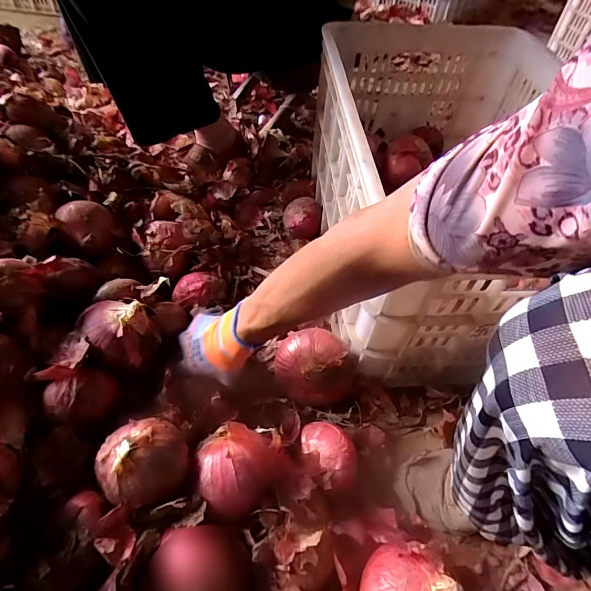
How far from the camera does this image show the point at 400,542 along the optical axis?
1.292ft

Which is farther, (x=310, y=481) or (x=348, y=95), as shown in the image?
(x=348, y=95)

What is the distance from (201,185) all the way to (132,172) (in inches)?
4.90

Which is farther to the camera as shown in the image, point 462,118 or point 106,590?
point 462,118

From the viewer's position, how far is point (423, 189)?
0.225 meters

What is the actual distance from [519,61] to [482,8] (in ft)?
3.985

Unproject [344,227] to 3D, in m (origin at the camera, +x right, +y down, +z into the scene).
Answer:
(0.034, -0.048, 0.273)

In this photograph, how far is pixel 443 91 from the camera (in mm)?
716

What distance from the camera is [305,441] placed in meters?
0.465

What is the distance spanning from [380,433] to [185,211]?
1.507 ft

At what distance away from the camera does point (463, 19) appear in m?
1.468

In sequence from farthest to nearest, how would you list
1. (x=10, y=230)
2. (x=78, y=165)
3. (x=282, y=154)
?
(x=282, y=154) → (x=78, y=165) → (x=10, y=230)

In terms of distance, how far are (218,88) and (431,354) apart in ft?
3.094

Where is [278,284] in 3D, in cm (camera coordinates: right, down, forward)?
(-1.5, -1.0, 33.2)

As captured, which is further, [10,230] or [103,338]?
[10,230]

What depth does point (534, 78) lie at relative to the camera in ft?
2.138

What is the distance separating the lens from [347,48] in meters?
0.642

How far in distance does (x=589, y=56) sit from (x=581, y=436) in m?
0.149

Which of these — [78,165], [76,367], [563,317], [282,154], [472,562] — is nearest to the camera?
[563,317]

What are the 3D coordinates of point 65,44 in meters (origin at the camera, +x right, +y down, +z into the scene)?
(-0.704, -0.768, 1.186)

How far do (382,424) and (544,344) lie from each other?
0.391 metres

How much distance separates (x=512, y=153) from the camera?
0.602 feet

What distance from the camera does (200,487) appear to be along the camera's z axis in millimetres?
386
